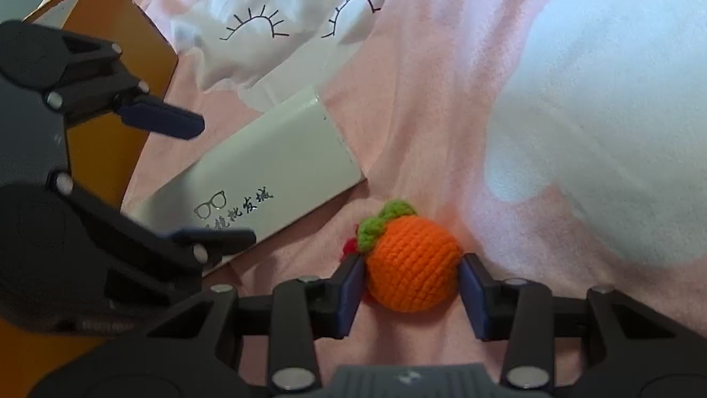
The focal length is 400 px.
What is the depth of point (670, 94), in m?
0.084
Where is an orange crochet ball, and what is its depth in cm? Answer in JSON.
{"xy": [411, 267], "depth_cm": 12.9}
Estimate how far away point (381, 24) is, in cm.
24.7
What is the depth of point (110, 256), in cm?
10.1
